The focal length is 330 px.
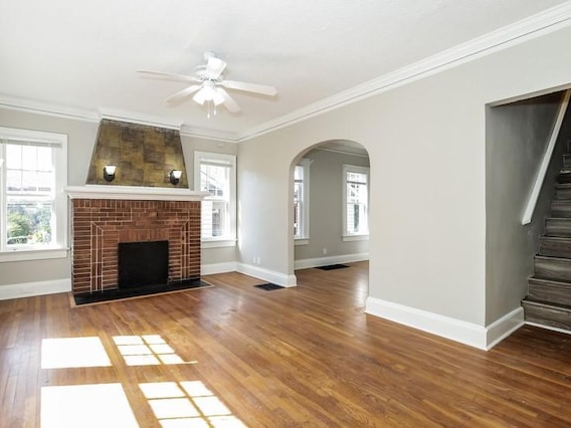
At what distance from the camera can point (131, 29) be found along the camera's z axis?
2.79m

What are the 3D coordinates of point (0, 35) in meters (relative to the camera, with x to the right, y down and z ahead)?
(-2.53, -1.58, 2.87)

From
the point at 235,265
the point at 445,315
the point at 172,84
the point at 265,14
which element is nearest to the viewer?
the point at 265,14

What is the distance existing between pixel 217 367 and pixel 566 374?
8.94 ft

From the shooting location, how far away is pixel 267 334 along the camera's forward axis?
11.1ft

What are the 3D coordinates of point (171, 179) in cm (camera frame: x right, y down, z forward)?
(-197, -60, 565)

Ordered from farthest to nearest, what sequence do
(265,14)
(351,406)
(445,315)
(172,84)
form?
(172,84), (445,315), (265,14), (351,406)

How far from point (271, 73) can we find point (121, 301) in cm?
359

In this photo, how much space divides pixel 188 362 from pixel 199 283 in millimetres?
2850

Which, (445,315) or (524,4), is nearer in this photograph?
(524,4)

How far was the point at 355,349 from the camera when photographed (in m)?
3.05

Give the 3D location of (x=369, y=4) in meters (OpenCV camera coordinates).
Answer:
(0.62, -1.56, 2.47)

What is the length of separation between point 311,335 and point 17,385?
2.44 m

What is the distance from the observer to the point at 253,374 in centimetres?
257

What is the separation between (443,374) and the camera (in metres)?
2.59

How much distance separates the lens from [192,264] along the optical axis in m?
5.80

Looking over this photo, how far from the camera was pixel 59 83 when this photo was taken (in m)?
3.99

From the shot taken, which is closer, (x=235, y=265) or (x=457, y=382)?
(x=457, y=382)

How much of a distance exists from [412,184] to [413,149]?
380mm

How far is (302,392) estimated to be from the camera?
7.64 feet

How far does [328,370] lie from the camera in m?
2.65

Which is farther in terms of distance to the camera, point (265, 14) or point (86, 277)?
point (86, 277)

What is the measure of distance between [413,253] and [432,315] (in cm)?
66
